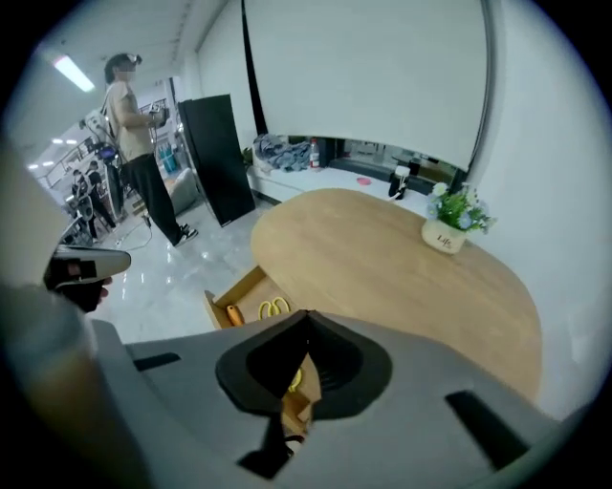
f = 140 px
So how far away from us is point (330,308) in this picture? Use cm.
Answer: Maybe 25.1cm.
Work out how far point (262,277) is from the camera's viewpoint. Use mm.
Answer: The camera is 432mm from point (262,277).
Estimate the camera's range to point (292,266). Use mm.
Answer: Approximately 326mm.
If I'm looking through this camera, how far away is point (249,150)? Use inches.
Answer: Its depth is about 50.5in.
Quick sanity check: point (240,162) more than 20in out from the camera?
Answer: yep
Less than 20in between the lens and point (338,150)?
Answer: nope
